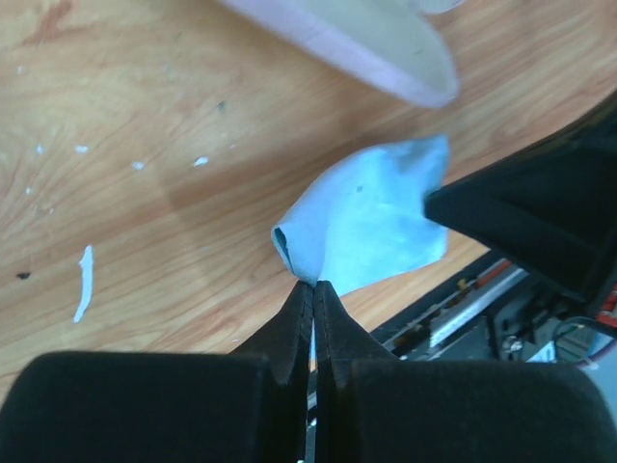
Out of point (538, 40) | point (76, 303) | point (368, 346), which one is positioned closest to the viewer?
point (368, 346)

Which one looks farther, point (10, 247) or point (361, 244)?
point (361, 244)

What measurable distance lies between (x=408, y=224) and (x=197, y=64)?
0.410 feet

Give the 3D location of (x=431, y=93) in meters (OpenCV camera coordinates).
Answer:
(0.053, -0.060, 0.180)

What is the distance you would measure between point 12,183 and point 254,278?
109 millimetres

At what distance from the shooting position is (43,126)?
0.516 feet

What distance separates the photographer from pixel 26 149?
0.157 m

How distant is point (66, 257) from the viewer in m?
0.171

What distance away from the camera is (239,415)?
0.031 m

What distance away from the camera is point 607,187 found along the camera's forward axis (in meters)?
0.148

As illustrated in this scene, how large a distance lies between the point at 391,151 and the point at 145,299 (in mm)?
137

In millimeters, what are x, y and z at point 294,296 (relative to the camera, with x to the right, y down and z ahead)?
(-4, 19, 124)

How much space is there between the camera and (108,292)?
0.182m

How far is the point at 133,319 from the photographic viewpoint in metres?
0.190

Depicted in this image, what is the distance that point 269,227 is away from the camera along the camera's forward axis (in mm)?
210

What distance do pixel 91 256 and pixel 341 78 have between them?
0.467 feet

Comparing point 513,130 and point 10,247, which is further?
point 513,130

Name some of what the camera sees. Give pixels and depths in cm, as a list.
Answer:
- light-blue cloth (368, 227): 20.7 cm
